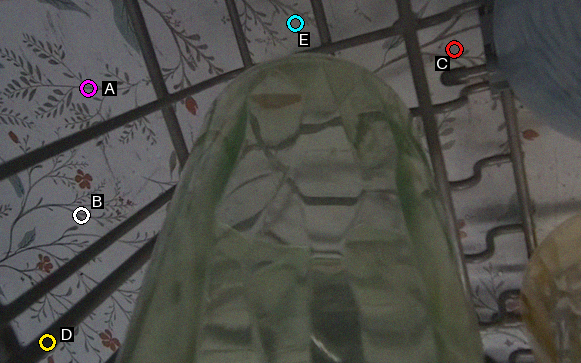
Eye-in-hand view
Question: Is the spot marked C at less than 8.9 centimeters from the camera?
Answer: No.

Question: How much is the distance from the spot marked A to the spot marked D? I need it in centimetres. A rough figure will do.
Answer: The distance is about 20 centimeters.

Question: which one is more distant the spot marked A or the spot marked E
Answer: It would be the spot marked A.

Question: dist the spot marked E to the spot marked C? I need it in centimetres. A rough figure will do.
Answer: Estimated: 8 centimeters.

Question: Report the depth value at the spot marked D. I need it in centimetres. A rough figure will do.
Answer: It's 11 centimeters away.

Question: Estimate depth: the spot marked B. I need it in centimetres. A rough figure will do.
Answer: Roughly 32 centimeters.

